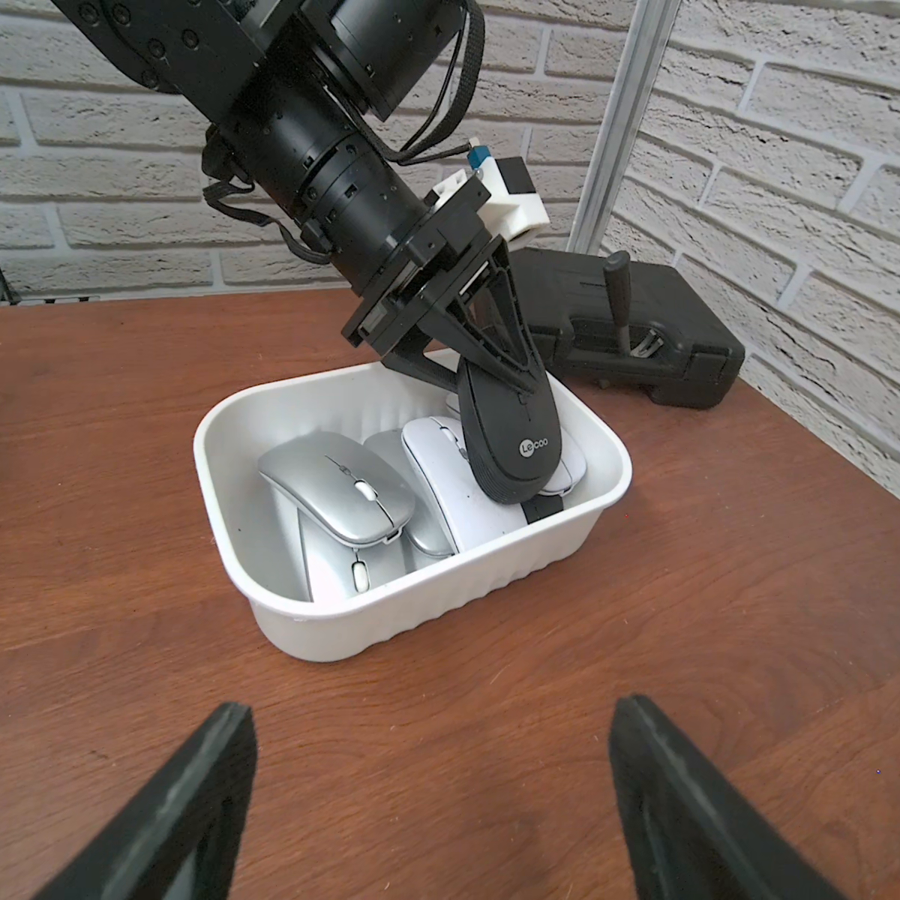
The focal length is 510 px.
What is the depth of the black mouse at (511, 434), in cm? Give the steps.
Actual size ≈ 6.7 cm
Edge pixels: (503, 382), (523, 501)
Apparent size = sqrt((523 - 503)^2 + (501 - 382)^2) = 121 px
Distance from the camera = focal length * actual size / apparent size = 510 * 6.7 / 121 = 28.2 cm
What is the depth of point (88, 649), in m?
0.252
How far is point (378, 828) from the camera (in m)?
0.214
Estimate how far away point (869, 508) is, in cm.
41.0
